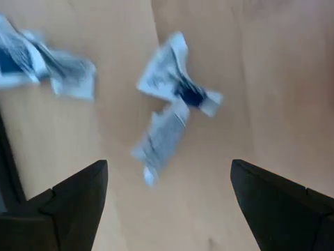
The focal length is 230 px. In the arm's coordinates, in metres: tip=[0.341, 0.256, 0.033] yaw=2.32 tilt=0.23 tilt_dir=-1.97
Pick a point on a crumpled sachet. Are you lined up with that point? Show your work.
Crumpled sachet: at (177, 86)
Going straight down, the gripper lands at: (168, 151)
Gap right in the picture ≈ 0.004 m
Gap up in the picture ≈ 0.040 m
Picture right, in the arm's axes = (cos(yaw), sin(yaw)) = (cos(2.32), sin(2.32)) = (-0.681, 0.732)
Picture up, in the arm's axes = (-sin(yaw), cos(yaw)) = (-0.732, -0.681)
Move = gap right * picture right + gap up * picture up = 0.004 * (-0.681, 0.732) + 0.040 * (-0.732, -0.681) = (-0.032, -0.024) m
Target = tip + move = (0.341, 0.256) + (-0.032, -0.024) = (0.309, 0.232) m
Length of the move = sqrt((-0.032)^2 + (-0.024)^2) = 0.040 m
Lined up (within 0.02 m)? 0.040 >= 0.02, so no
